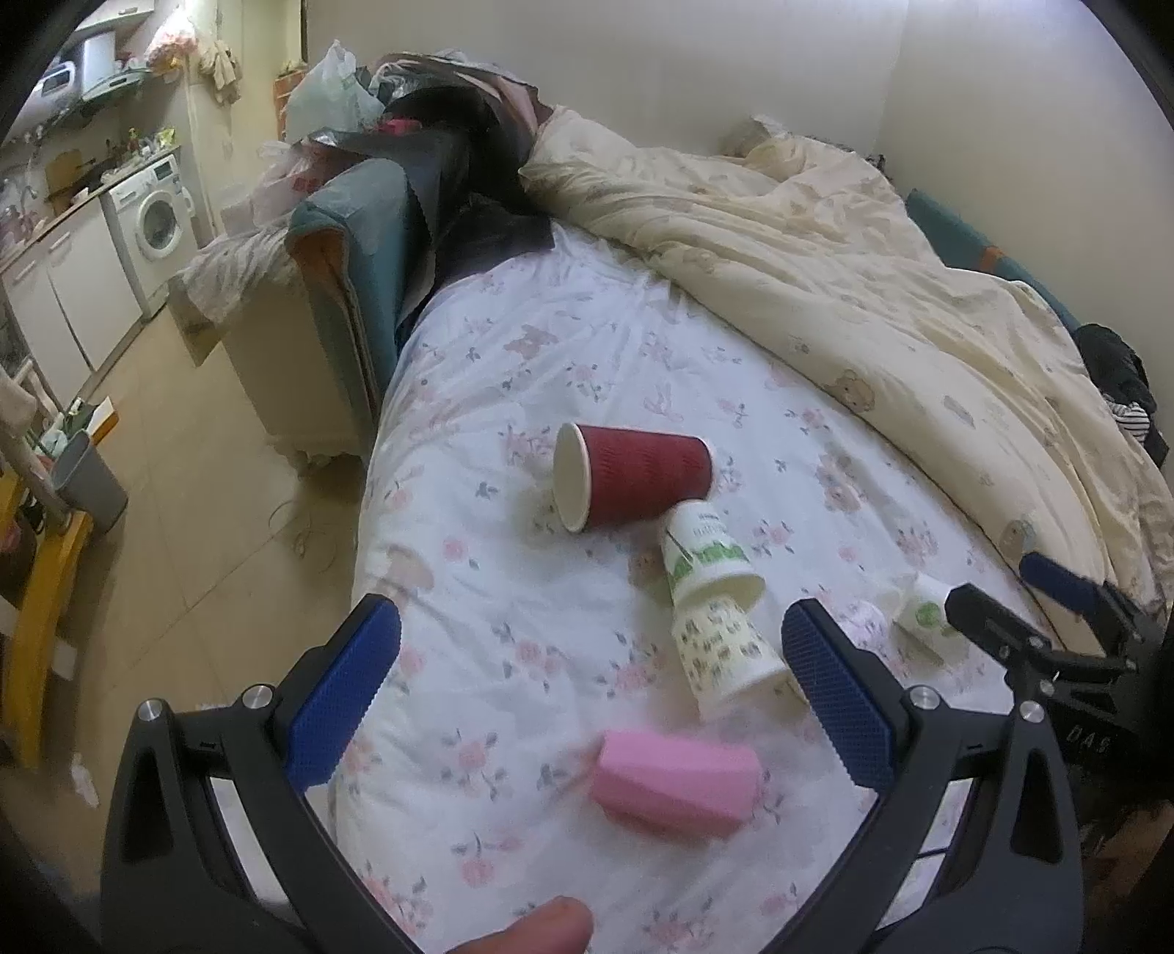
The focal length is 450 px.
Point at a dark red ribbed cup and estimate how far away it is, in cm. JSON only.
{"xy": [613, 475], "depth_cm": 32.8}
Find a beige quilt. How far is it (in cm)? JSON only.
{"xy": [792, 240], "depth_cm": 67.3}
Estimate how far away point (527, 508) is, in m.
0.378
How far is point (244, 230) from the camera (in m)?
0.504
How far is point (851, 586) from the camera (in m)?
0.361
